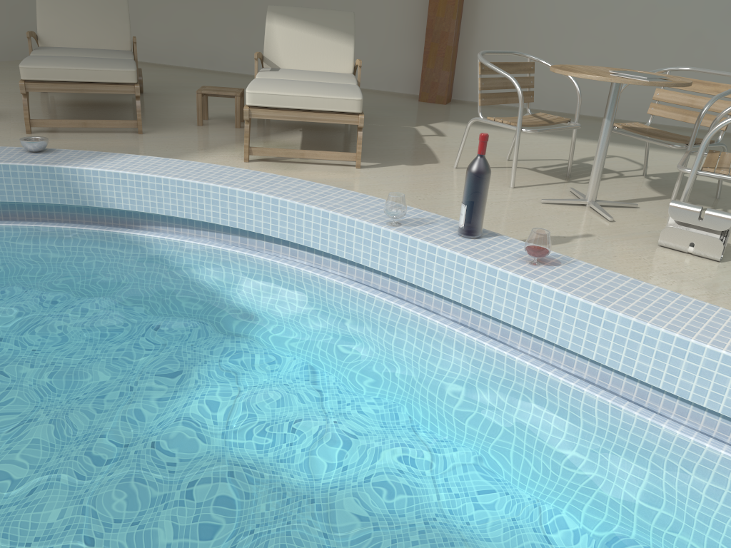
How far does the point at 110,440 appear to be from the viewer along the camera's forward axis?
1.86 metres

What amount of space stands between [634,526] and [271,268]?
1.95 m

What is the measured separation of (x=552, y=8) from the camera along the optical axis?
6316 millimetres

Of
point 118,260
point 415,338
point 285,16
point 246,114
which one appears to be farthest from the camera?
point 285,16

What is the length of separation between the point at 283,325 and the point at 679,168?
203 cm

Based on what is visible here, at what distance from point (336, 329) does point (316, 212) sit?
63 cm

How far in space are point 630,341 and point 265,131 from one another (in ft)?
11.0

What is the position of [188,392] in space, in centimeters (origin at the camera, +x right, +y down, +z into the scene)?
(-59, 39, 210)

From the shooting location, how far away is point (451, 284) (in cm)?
258

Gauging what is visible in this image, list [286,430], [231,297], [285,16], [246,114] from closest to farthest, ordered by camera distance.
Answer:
[286,430] → [231,297] → [246,114] → [285,16]

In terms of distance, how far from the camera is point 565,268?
96.6 inches

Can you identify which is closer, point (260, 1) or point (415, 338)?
point (415, 338)

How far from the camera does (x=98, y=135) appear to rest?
4230 mm

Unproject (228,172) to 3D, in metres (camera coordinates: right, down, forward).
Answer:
(-0.72, -0.54, 3.35)

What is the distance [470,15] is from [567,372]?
519 cm

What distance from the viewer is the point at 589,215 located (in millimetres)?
3407

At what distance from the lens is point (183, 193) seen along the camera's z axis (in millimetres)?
3202

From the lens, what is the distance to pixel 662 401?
220 centimetres

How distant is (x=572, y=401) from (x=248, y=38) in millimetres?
6441

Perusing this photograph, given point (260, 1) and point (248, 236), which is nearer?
point (248, 236)

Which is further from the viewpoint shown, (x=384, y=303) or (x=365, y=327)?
(x=384, y=303)

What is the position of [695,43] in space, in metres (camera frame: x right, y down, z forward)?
(3.15, -2.21, 6.05)

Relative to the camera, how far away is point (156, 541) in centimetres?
153
